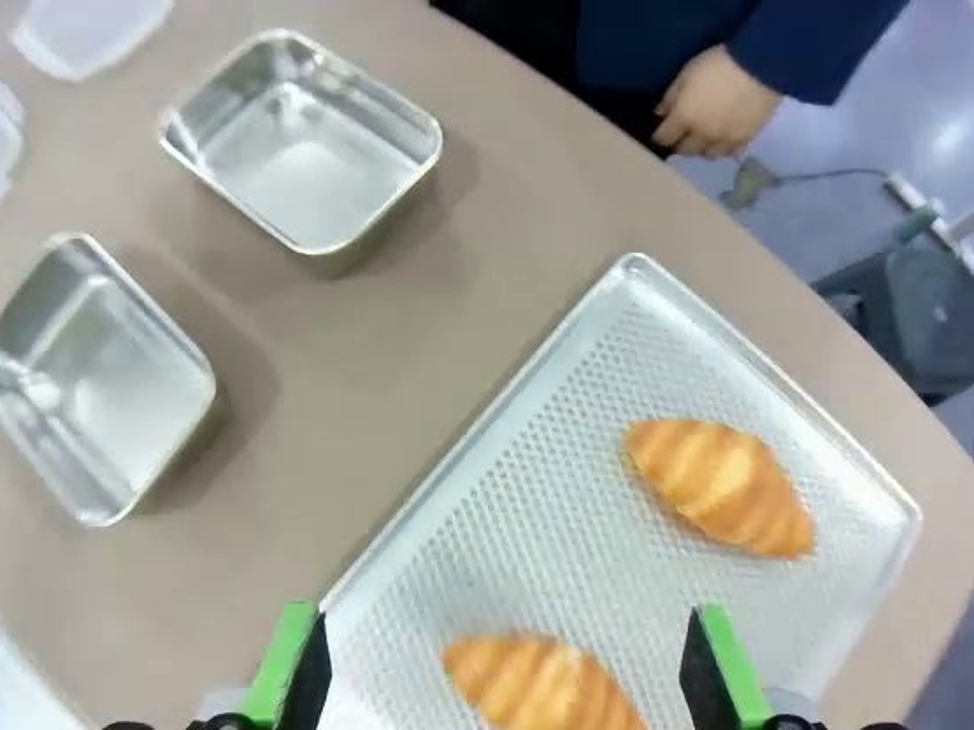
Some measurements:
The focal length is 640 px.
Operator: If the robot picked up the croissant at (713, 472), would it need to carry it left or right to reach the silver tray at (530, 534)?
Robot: left
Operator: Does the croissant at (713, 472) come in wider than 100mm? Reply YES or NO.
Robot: NO
